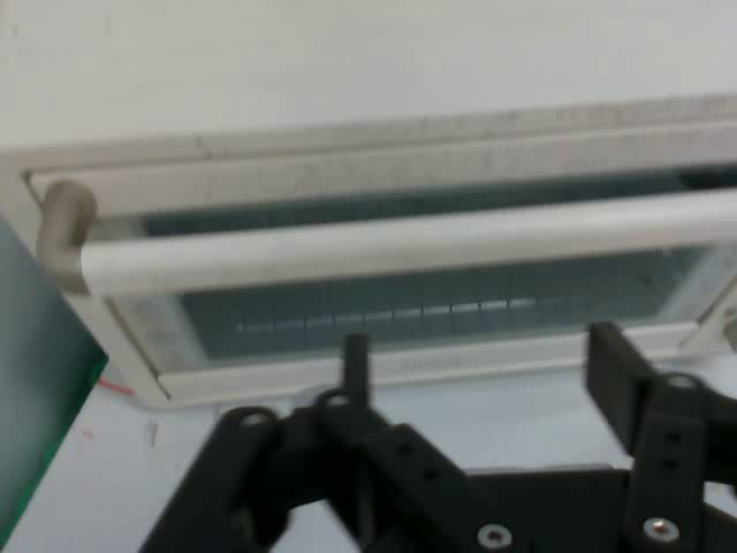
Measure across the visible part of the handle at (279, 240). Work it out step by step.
Real span ~ 27.4 cm
Edges: (39, 238), (686, 246)
Span in the image = sqrt((686 - 39)**2 + (246 - 238)**2) = 647 px
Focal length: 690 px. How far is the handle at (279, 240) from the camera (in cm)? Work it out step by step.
Depth = focal length * real span / span in the image = 690 * 27.4 / 647 = 29.2 cm
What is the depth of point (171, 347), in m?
0.46
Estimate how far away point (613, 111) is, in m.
0.30
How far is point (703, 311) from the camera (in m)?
0.50
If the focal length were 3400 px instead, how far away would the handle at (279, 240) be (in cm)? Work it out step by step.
Depth = focal length * real span / span in the image = 3400 * 27.4 / 647 = 144.0 cm
